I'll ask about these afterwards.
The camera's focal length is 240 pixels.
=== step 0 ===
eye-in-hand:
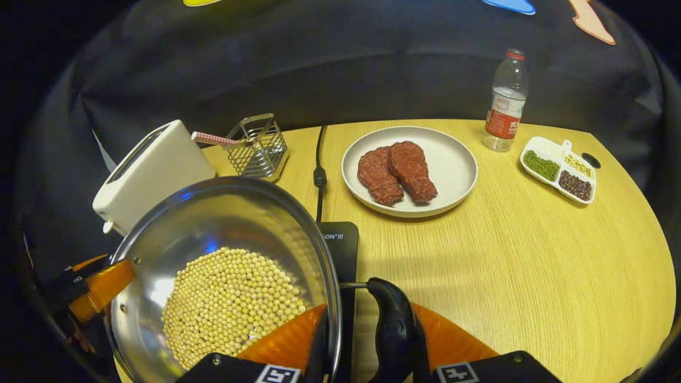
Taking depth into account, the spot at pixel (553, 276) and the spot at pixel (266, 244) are 34 cm apart.
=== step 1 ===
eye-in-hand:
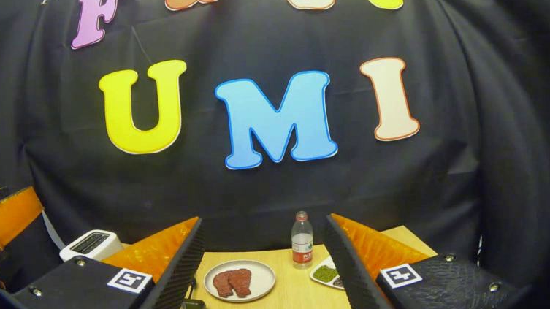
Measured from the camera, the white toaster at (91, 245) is 45 cm away.
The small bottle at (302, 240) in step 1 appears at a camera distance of 62 cm.
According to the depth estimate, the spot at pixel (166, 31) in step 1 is 63 cm from the camera.
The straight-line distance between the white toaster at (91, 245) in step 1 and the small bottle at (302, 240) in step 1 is 59 cm.
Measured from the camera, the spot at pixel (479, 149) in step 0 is 38 cm away.
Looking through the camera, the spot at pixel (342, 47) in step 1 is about 67 cm away.
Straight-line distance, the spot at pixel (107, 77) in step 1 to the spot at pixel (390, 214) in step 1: 115 cm.
